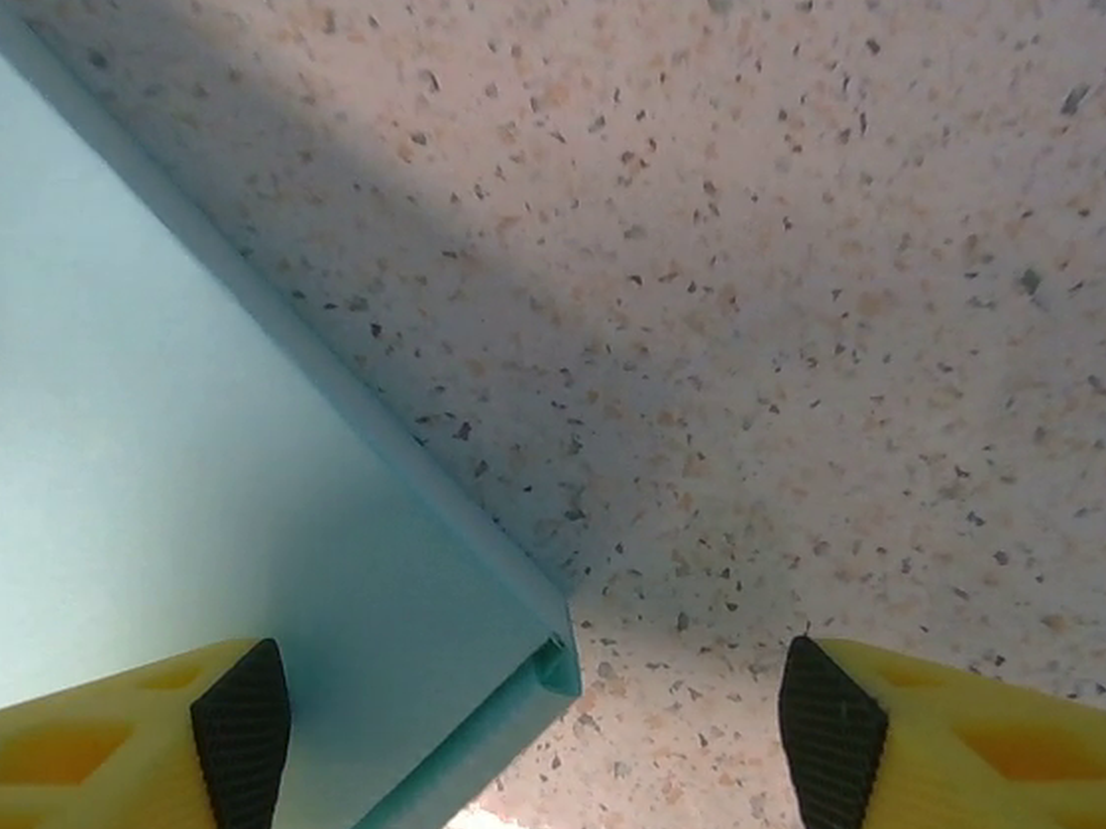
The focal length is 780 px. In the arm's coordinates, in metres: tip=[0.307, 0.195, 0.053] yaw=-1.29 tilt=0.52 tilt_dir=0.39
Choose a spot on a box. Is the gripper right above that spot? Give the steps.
Box: pixel (86, 403)
Spot straight below the gripper: (537, 670)
Error right in the picture ≈ -0.057 m
Error up in the picture ≈ 0.033 m
Picture right, in the arm's axes = (cos(yaw), sin(yaw)) = (cos(-1.29), sin(-1.29)) = (0.277, -0.961)
Picture up, in the arm's axes = (-sin(yaw), cos(yaw)) = (0.961, 0.277)
Move = error right × picture right + error up × picture up = -0.057 × (0.277, -0.961) + 0.033 × (0.961, 0.277) = (0.016, 0.064) m
Target = tip + move = (0.307, 0.195) + (0.016, 0.064) = (0.323, 0.259) m
Length of the move = √(0.016² + 0.064²) = 0.066 m
Lined up (within 0.02 m)? 0.066 ≥ 0.02, so no
